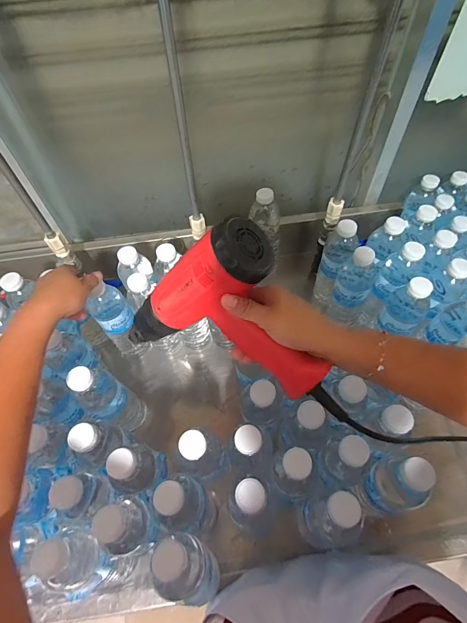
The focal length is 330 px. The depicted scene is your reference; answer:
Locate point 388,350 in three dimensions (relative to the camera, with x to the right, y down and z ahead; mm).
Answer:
(141, 36, 297)

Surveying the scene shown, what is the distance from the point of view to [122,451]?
371mm

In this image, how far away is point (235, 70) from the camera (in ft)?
2.404

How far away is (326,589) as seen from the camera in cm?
29.3

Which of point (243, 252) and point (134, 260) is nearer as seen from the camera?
point (243, 252)

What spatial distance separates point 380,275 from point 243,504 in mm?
421

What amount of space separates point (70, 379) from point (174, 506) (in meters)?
0.202

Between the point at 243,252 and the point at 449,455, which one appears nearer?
the point at 243,252

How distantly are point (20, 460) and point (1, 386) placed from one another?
0.226 ft

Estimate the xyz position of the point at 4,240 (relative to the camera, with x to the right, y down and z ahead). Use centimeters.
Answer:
(-57.5, -17.9, 81.7)

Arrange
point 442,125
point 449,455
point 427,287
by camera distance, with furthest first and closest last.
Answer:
point 442,125 → point 449,455 → point 427,287

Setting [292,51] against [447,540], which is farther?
[292,51]

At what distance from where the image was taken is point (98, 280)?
0.454m

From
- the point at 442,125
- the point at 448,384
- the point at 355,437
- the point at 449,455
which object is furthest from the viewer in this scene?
the point at 442,125

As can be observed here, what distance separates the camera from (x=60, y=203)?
0.687m

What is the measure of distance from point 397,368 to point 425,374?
2.4cm

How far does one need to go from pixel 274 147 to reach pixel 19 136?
0.474 metres

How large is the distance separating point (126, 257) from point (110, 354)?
240 mm

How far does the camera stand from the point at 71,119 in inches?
26.96

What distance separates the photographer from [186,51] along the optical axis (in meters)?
0.682

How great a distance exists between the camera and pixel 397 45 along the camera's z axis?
543 millimetres

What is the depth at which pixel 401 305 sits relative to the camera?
54.2cm

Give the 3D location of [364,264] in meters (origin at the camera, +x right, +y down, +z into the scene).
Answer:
(0.202, -0.073, 0.504)
